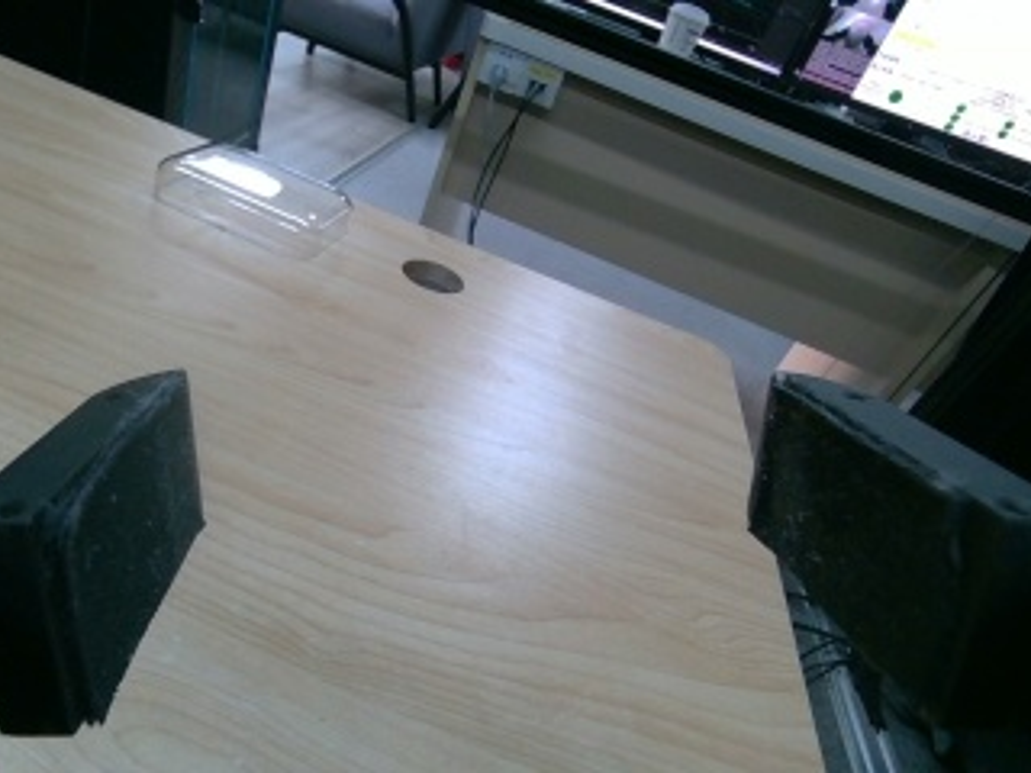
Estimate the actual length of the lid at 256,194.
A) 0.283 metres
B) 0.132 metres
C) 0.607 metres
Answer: B
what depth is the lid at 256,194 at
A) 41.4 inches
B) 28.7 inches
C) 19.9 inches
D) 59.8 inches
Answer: C
